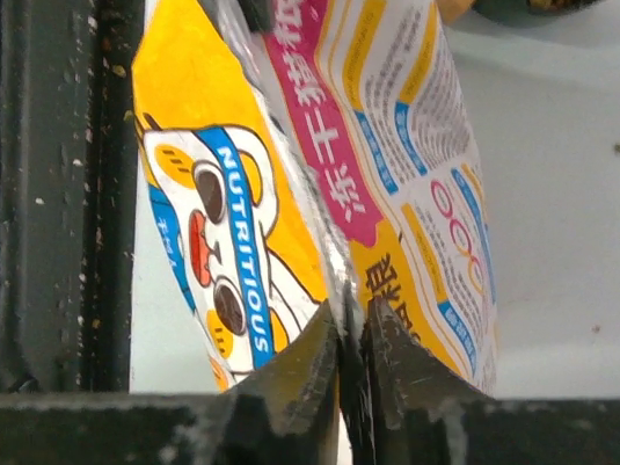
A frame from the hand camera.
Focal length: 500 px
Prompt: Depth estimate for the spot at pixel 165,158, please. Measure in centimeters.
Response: 20.4

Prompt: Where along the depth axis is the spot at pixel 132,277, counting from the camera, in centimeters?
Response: 40.0

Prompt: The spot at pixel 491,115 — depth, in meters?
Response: 0.386

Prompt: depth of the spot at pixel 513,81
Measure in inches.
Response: 15.1

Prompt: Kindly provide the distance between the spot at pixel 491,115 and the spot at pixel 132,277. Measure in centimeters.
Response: 30.9

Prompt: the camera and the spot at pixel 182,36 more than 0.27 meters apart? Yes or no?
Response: no

